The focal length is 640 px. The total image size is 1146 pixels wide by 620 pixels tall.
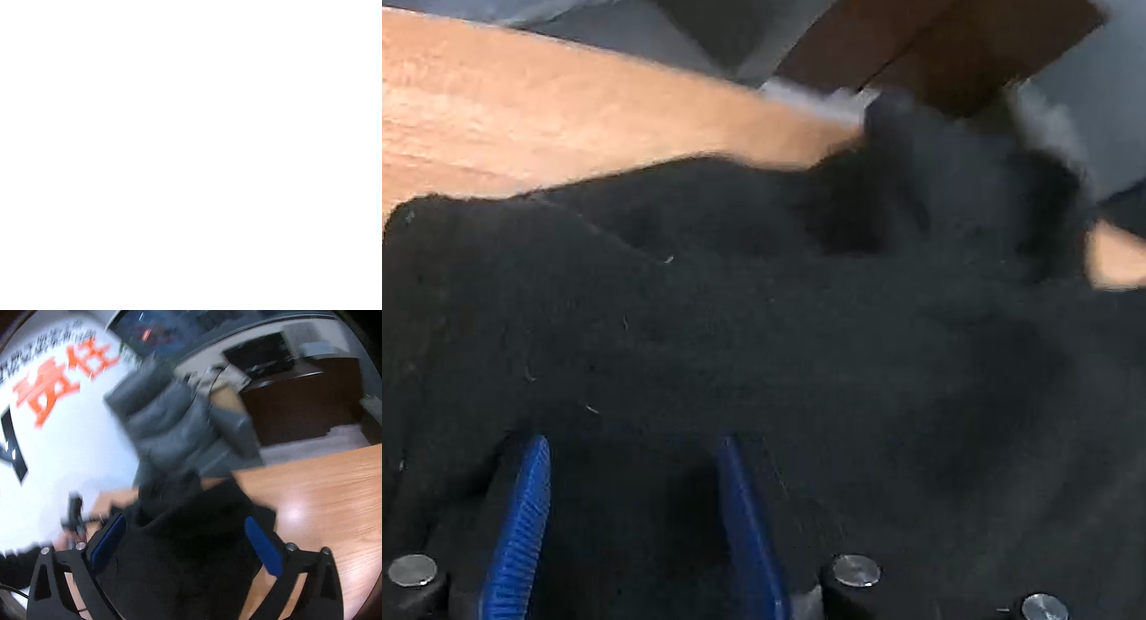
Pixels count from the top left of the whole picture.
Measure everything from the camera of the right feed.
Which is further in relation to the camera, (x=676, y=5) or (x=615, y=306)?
(x=676, y=5)

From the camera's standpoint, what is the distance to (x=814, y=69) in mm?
1356

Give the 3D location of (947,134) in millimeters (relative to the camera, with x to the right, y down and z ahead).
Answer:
(74, -68, 236)

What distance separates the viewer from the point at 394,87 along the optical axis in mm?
172

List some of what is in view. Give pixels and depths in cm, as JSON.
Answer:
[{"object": "black fleece garment", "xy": [770, 330], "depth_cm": 17.4}]

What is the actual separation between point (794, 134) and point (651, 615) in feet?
0.661

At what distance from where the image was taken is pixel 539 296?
0.135 meters

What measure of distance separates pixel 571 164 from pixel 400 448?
122 mm

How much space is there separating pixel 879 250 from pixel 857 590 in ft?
0.481

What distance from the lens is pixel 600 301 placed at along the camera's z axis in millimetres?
147

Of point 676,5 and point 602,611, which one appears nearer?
point 602,611

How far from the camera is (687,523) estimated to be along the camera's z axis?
142mm

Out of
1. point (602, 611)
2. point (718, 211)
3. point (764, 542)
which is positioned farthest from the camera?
point (718, 211)

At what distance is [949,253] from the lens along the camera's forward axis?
0.224 m

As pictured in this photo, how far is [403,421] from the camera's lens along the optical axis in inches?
4.20

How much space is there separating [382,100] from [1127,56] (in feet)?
6.290

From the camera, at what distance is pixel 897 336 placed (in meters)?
0.197

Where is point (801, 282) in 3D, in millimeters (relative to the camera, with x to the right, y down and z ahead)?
(11, -8, 185)
